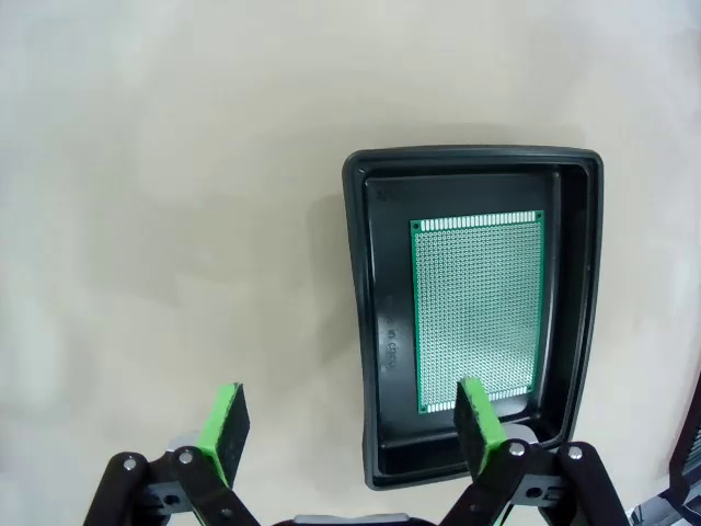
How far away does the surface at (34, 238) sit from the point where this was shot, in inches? approx. 7.4 in
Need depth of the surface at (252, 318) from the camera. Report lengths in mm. approx. 212 mm
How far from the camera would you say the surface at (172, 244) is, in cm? approx. 19.8 cm
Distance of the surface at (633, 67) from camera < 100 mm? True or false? false
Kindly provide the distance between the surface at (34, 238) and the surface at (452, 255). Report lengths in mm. approx. 251 mm
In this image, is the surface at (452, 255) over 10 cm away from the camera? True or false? true
